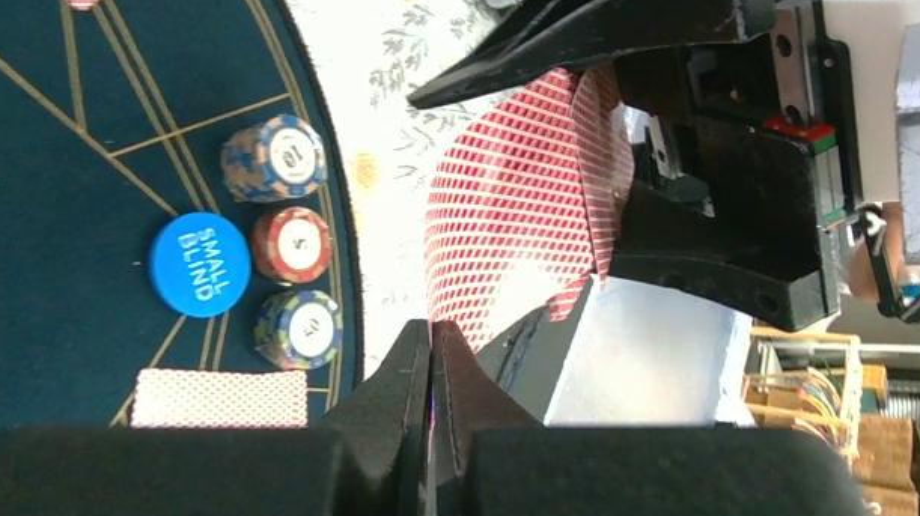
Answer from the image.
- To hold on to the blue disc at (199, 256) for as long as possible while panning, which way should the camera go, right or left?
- Left.
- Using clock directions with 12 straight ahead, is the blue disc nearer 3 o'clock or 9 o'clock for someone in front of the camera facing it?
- 3 o'clock.
